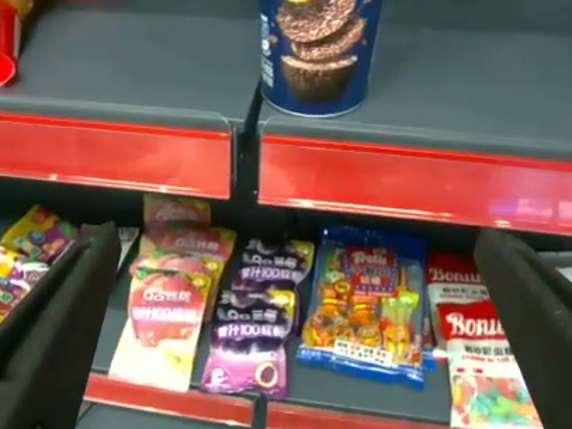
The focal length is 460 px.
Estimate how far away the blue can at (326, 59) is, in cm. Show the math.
True span ≈ 6.1 cm
Edge pixels: (262, 59), (371, 59)
Span in the image = 371 - 262 = 109 px
Depth = focal length · true span / span in the image = 460 · 6.1 / 109 = 25.7 cm
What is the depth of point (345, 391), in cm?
58.1
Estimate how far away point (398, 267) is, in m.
0.67
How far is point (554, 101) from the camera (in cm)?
28.1
